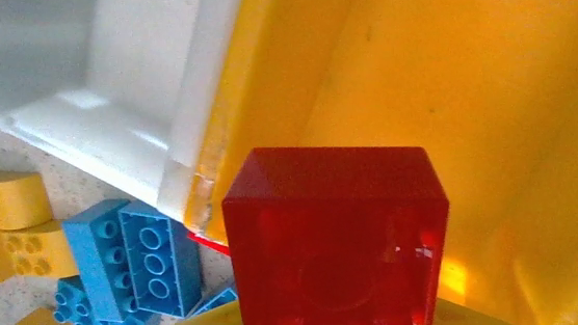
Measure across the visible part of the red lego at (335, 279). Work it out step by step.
Physical size: about 3.1 cm
Endpoints: (236, 279), (437, 279)
Size in pixels = 437 - 236 = 201 px
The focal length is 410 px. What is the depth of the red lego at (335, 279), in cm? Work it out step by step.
Distance = focal length * physical size / size in pixels = 410 * 3.1 / 201 = 6.3 cm
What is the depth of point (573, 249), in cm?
11.6
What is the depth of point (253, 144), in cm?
13.5
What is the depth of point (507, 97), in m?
0.17
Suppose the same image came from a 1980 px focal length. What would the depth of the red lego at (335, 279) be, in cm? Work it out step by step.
Distance = focal length * physical size / size in pixels = 1980 * 3.1 / 201 = 30.5 cm
